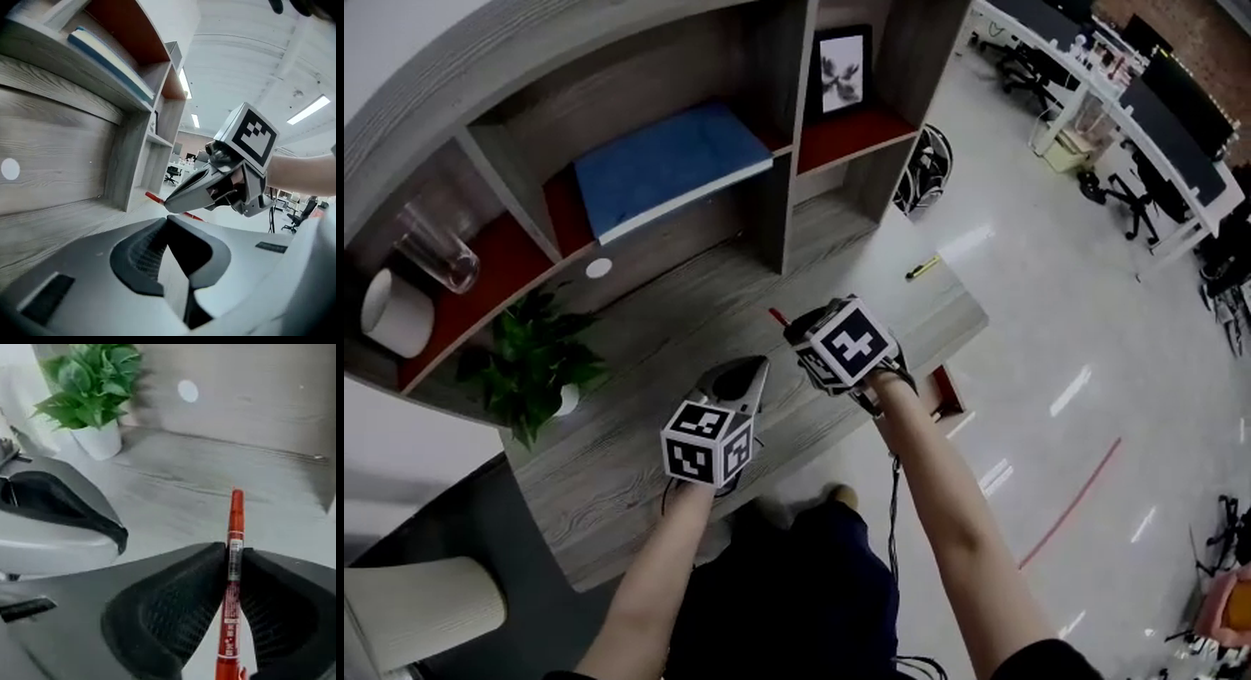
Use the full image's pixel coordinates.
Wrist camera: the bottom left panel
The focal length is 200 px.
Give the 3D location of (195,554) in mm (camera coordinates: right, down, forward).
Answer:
(13, 22, 105)

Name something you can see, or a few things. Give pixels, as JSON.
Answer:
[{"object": "red pen", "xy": [230, 621]}]

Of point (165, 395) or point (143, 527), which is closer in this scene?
point (143, 527)

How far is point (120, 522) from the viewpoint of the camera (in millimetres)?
131

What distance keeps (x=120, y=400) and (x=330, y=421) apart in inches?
15.20

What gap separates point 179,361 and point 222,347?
9.9 centimetres

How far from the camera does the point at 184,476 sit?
357 millimetres

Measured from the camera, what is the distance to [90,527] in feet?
0.391

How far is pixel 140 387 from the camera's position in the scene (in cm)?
41.9

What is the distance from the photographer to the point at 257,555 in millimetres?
101

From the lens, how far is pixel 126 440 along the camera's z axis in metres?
0.497

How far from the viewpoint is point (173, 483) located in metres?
0.357

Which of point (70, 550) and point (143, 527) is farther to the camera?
point (143, 527)

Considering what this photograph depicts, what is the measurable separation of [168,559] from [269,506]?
0.224 meters

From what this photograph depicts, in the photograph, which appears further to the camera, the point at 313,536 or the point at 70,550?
the point at 313,536

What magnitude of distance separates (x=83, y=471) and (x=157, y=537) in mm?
270

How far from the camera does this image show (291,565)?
0.084 meters

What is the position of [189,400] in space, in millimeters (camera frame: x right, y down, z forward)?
(35, -226, 361)
